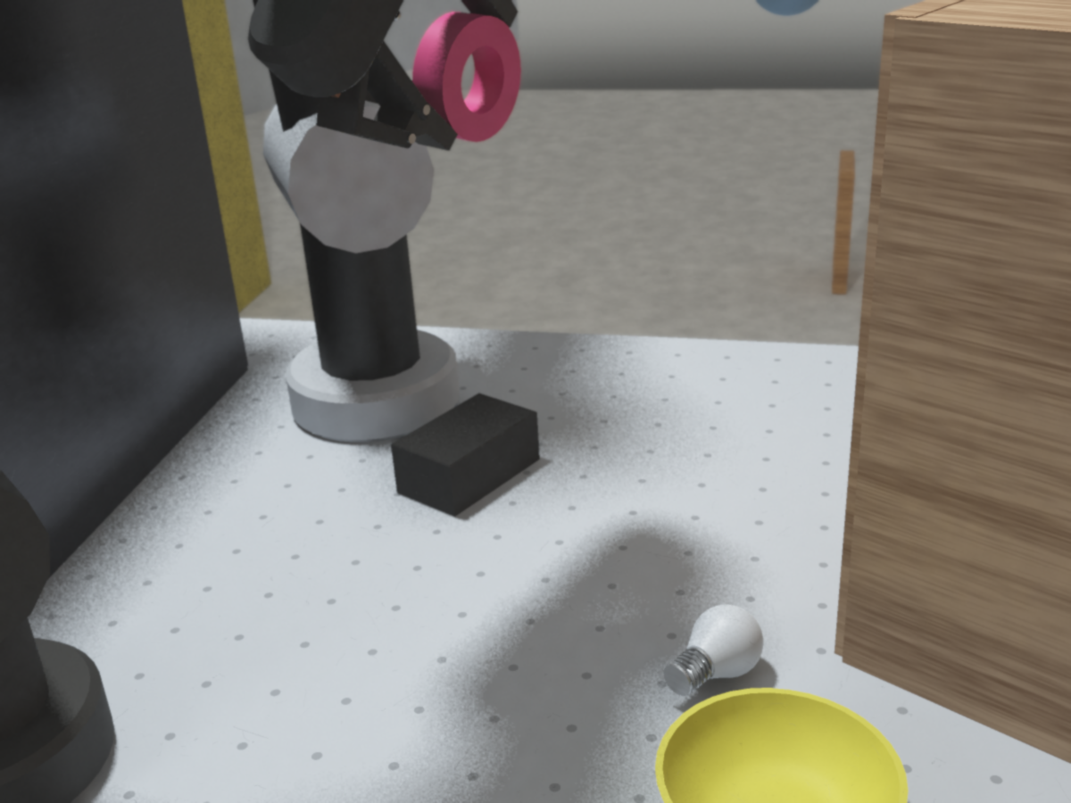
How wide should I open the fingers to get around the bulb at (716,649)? Probably around 0.028 meters.
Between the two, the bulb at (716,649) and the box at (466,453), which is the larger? The box, I'd say.
